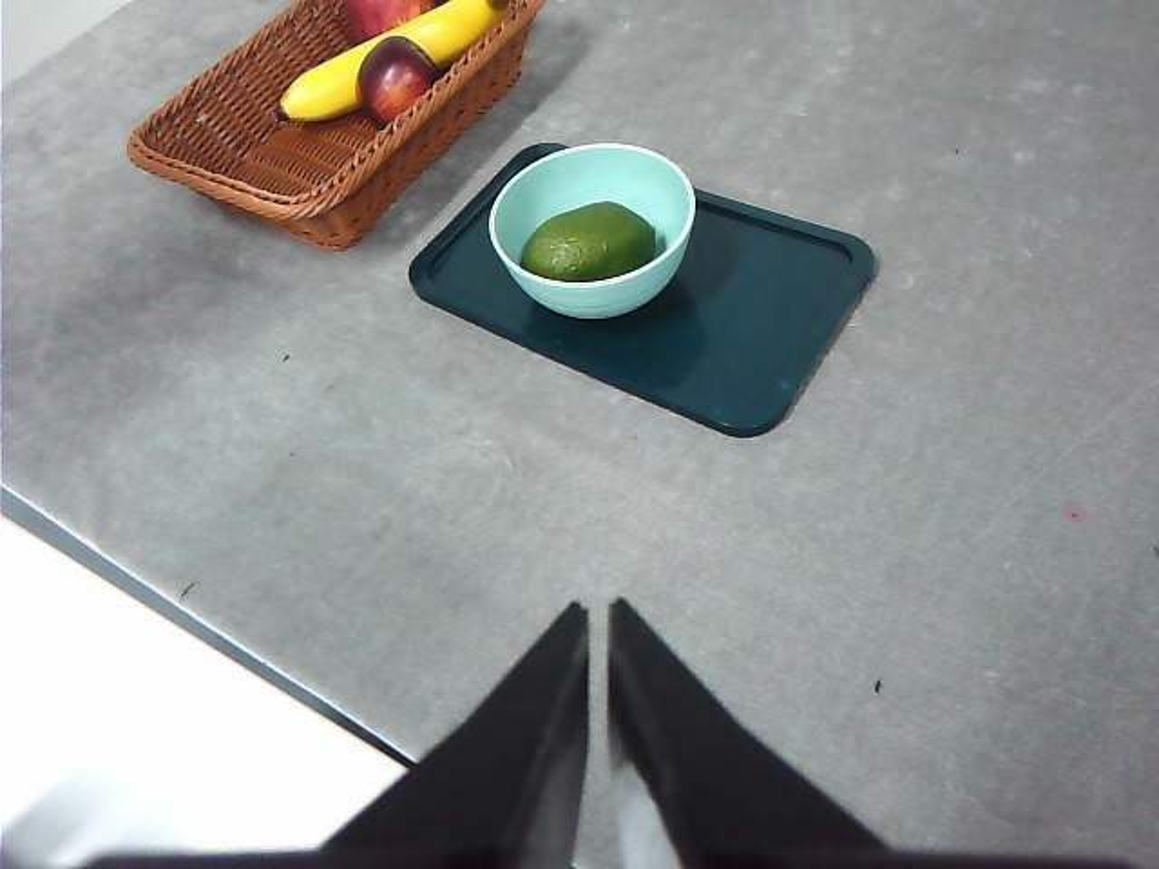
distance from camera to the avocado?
Close to 46.8 cm.

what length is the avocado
About 7.9 cm, I think.

